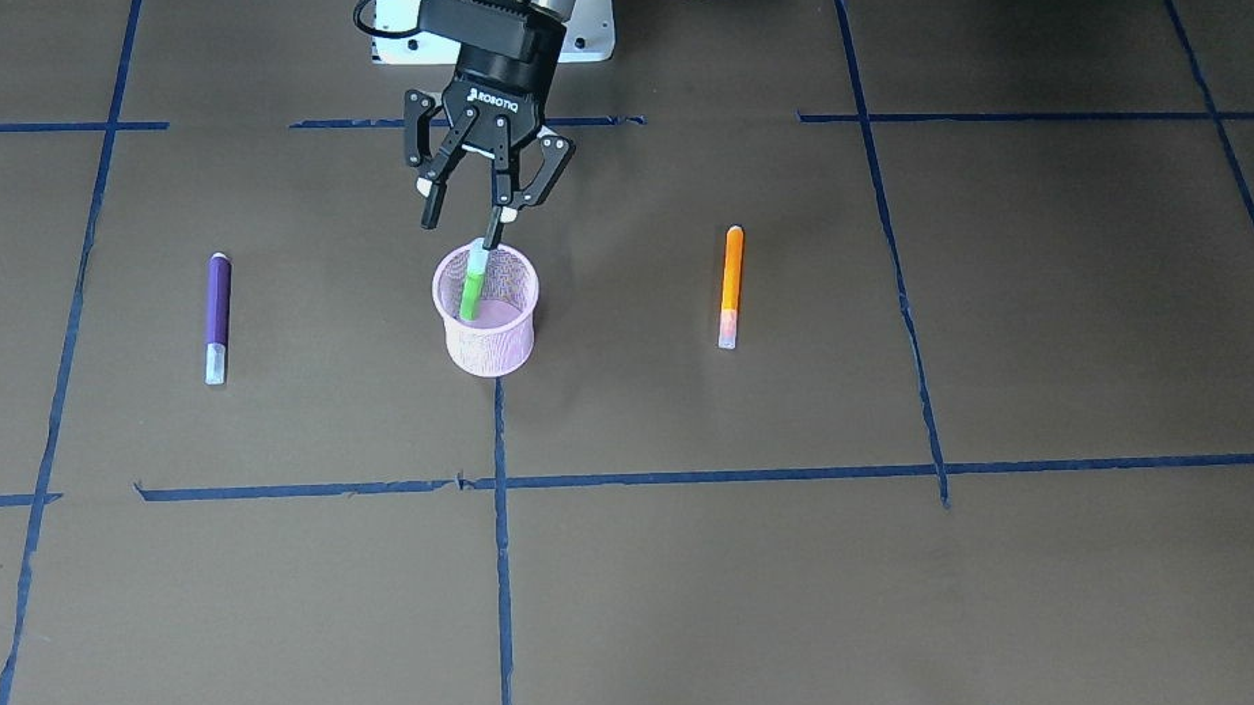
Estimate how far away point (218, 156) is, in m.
0.963
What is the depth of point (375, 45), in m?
1.023
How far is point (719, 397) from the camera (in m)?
0.881
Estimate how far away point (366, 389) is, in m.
0.868
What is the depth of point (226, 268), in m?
0.902
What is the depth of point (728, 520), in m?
0.829
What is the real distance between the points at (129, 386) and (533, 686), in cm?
45.2
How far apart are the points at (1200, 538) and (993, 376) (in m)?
0.224
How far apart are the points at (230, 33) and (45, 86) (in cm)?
19.8
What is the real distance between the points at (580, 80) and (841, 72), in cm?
29.3
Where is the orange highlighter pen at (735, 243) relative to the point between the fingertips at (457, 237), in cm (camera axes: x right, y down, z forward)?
25.8, -1.8, 17.4
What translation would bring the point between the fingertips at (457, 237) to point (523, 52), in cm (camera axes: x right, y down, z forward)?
5.7, -12.7, -6.8
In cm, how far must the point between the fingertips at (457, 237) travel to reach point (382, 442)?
20.6
